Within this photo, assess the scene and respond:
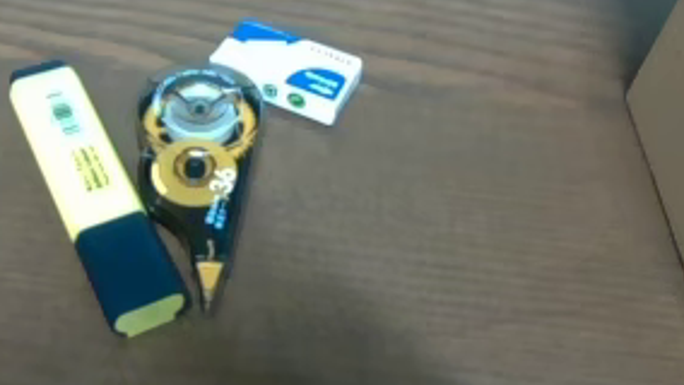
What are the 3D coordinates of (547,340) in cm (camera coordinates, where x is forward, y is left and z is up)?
(25.7, -6.5, -4.7)

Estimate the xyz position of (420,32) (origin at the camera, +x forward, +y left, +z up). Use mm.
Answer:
(345, -34, 71)

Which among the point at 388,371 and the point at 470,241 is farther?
the point at 470,241

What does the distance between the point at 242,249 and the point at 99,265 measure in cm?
4.9

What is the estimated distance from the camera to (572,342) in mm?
257

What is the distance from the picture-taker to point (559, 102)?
32.8 cm

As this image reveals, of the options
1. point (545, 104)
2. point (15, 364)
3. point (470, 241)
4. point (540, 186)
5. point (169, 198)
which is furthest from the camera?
point (545, 104)

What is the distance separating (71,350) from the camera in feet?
0.76

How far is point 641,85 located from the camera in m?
0.32

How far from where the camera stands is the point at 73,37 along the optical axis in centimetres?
31.5

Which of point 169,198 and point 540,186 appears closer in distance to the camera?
point 169,198

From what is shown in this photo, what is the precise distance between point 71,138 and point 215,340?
8.7 centimetres

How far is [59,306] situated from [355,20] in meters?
0.18

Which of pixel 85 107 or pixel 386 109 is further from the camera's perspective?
pixel 386 109

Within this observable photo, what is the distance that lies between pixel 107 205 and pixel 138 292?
0.109 feet

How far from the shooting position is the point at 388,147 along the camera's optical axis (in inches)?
11.79

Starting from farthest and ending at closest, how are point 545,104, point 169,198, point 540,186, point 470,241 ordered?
point 545,104, point 540,186, point 470,241, point 169,198

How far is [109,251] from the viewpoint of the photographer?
236mm

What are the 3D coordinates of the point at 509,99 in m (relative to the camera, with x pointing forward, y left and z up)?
(0.325, -0.068, 0.038)

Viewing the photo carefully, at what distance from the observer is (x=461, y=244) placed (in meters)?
0.28

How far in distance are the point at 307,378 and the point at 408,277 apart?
0.167 ft

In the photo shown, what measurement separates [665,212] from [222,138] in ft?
0.54

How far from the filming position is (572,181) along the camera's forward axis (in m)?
0.30
